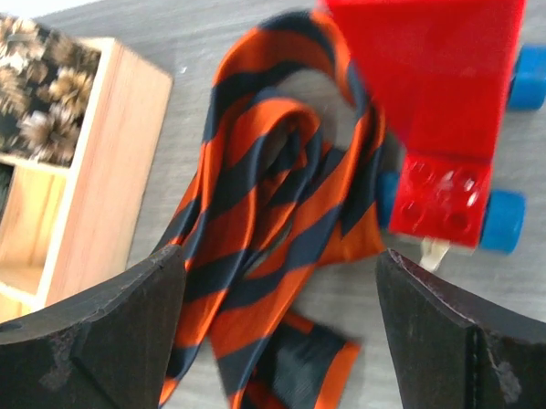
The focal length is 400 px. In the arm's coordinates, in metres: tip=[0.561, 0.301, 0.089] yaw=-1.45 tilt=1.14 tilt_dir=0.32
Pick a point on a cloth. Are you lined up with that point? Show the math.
Cloth: at (274, 219)
Going straight down, the gripper lands at: (295, 262)
Error right in the image ≈ -0.027 m
Error up in the image ≈ 0.027 m
Image right, in the arm's axes = (cos(yaw), sin(yaw)) = (cos(-1.45), sin(-1.45)) = (0.121, -0.993)
Image up, in the arm's axes = (-sin(yaw), cos(yaw)) = (0.993, 0.121)
Move = error right · image right + error up · image up = -0.027 · (0.121, -0.993) + 0.027 · (0.993, 0.121) = (0.024, 0.030) m
Target = tip + move = (0.561, 0.301) + (0.024, 0.030) = (0.585, 0.331) m
Distance to move = √(0.024² + 0.030²) = 0.038 m
Lined up (within 0.02 m)? 0.038 ≥ 0.02, so no
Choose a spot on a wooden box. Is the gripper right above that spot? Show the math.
Wooden box: at (65, 233)
Going straight down, the gripper lands at: (295, 262)
Error right in the image ≈ -0.136 m
Error up in the image ≈ 0.020 m
Image right, in the arm's axes = (cos(yaw), sin(yaw)) = (cos(-1.45), sin(-1.45)) = (0.121, -0.993)
Image up, in the arm's axes = (-sin(yaw), cos(yaw)) = (0.993, 0.121)
Move = error right · image right + error up · image up = -0.136 · (0.121, -0.993) + 0.020 · (0.993, 0.121) = (0.003, 0.137) m
Target = tip + move = (0.561, 0.301) + (0.003, 0.137) = (0.564, 0.438) m
Distance to move = √(0.003² + 0.137²) = 0.137 m
Lined up (within 0.02 m)? 0.137 ≥ 0.02, so no
